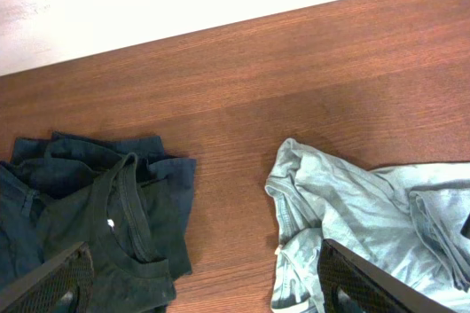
Am I to the right of the navy garment at (71, 158), meaning I should slide left?
yes

Is the gripper going to be short of the navy garment at (71, 158) even after moving 190 millimeters in the direction it points?
yes

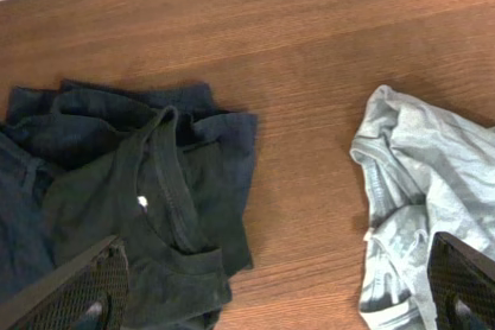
Am I to the right of the navy garment at (70, 125), meaning I should slide left?
yes

Is the gripper going to be short of the navy garment at (70, 125) even after moving 600 millimeters in the direction it points?
no

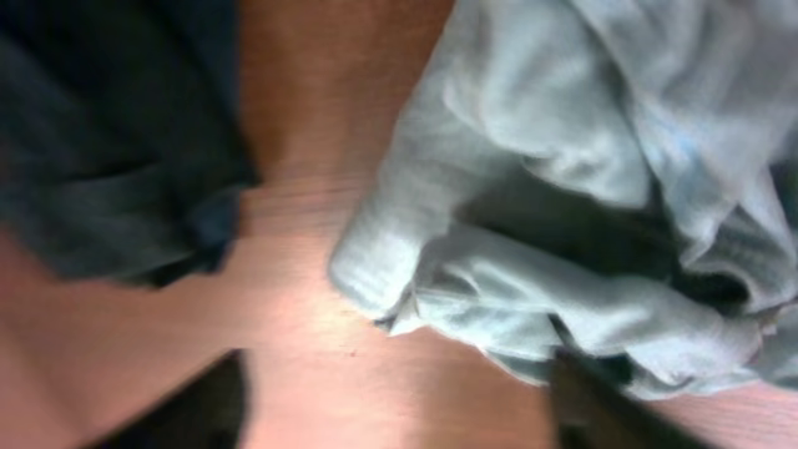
Am I to the right of the navy garment at (129, 173), meaning I should slide left?
yes

Is the gripper going to be short of the navy garment at (129, 173) even after moving 70 millimeters in the direction it points?
yes

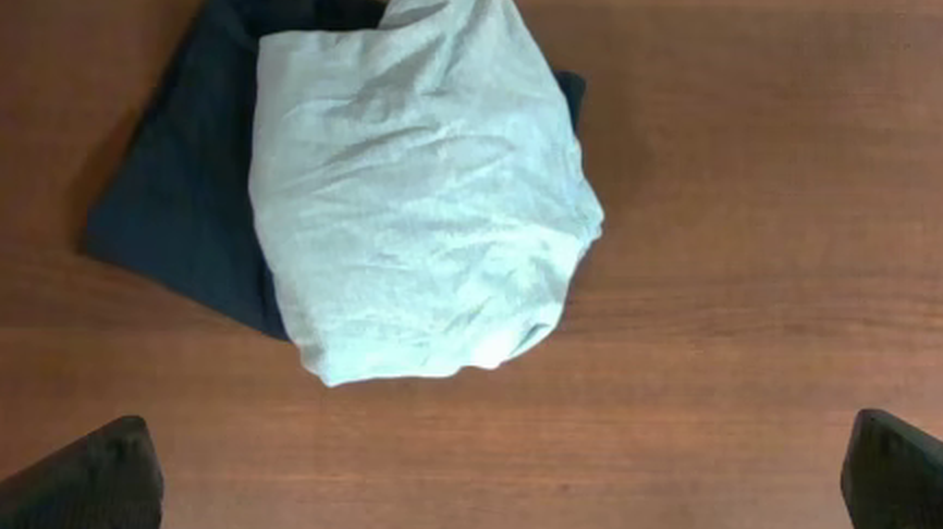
Am I to the right of the navy garment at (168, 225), meaning I should slide left?
yes

Is the gripper going to be short of the navy garment even after moving 200 millimeters in the direction it points?
yes

